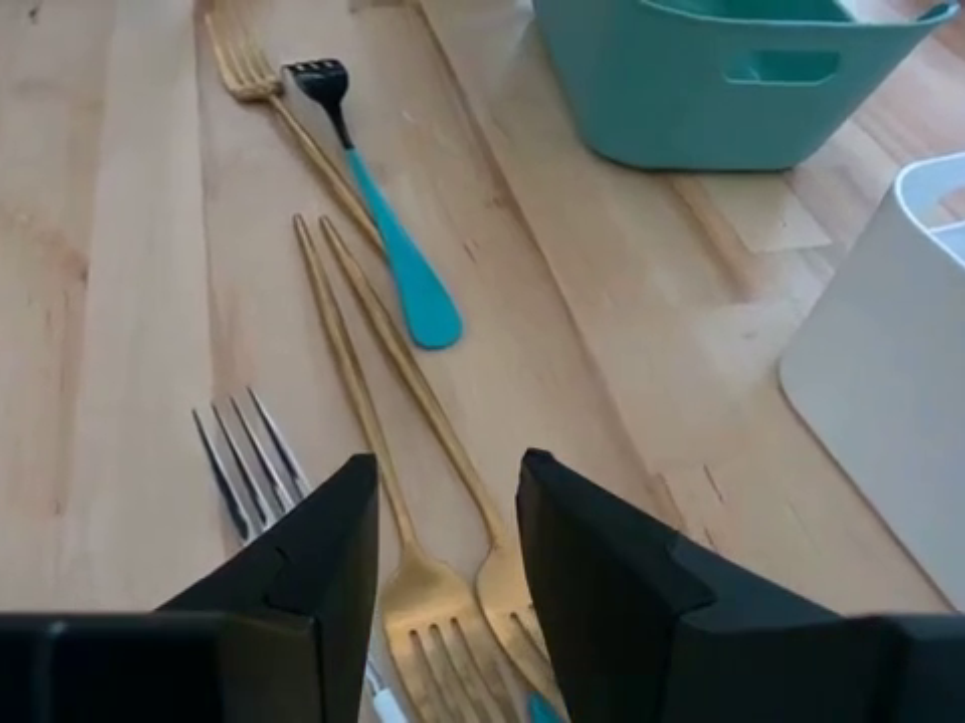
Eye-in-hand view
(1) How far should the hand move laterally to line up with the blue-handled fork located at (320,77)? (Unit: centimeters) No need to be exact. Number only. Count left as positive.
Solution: +5
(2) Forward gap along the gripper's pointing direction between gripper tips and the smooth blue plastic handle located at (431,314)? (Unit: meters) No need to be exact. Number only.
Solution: 0.14
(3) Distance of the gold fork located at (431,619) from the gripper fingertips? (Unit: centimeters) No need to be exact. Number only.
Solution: 9
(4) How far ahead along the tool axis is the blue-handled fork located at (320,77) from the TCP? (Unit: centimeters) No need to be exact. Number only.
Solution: 25
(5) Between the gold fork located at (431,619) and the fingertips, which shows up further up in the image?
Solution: the fingertips
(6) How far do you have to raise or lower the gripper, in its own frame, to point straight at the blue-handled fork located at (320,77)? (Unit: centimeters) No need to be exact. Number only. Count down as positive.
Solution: -8
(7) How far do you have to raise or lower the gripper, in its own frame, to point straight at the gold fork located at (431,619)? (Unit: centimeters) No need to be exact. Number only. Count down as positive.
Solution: +8
